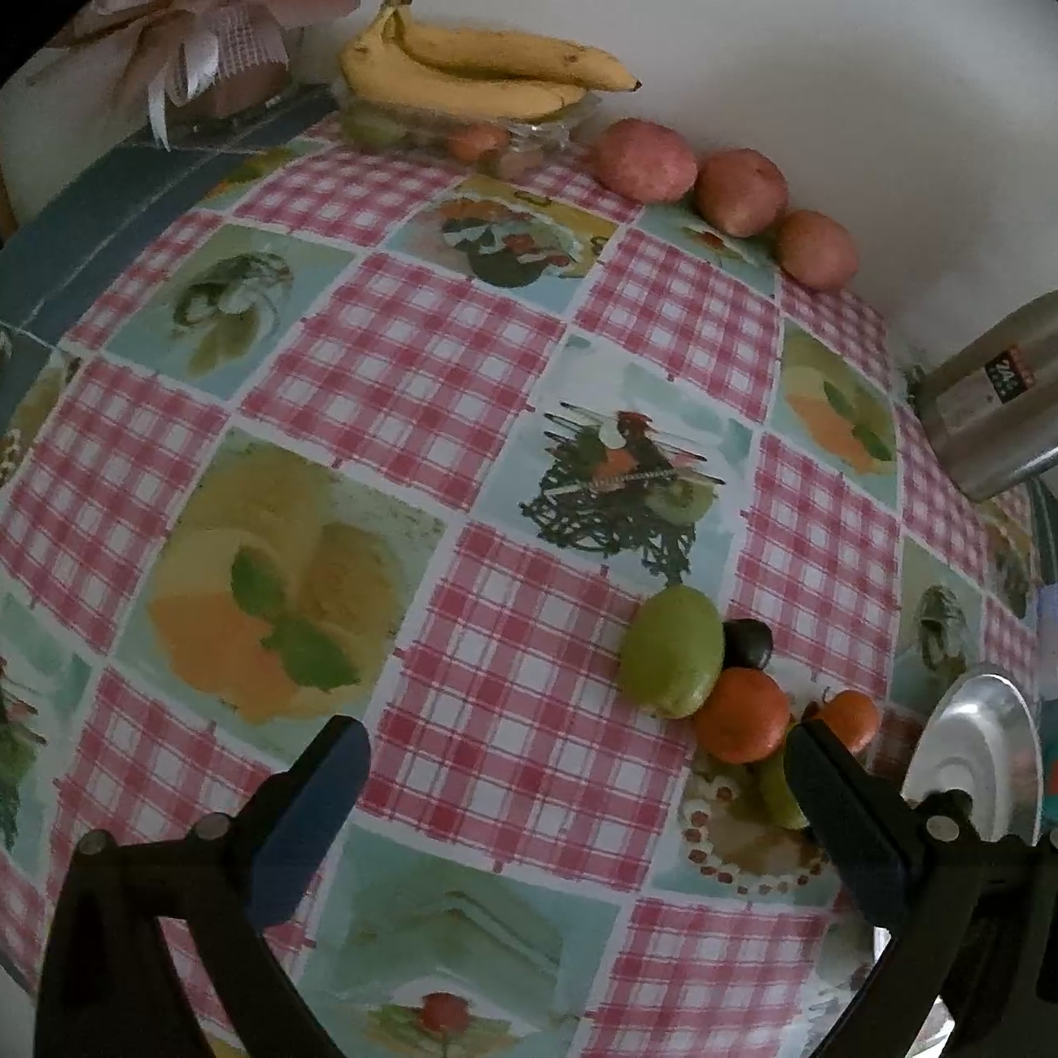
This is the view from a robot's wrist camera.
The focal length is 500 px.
To make 'the round brown fruit near [742, 192] is ___ the camera than the green fruit near [670, 659]' true, which would you put in the blank, closer to or farther from? Answer: farther from
Sorting the image centre and the round brown fruit near [742, 192] by x descending, which comes first, the object or the centre? Answer: the object
If this photo were converted to a disparity image with closer points shown lighter, which would be lighter, the green fruit near [670, 659] or the round brown fruit near [742, 192]? Answer: the green fruit
Going from the top of the image toward the bottom, which do you get to later: the round brown fruit near [742, 192] or the orange near [742, 718]? Answer: the orange
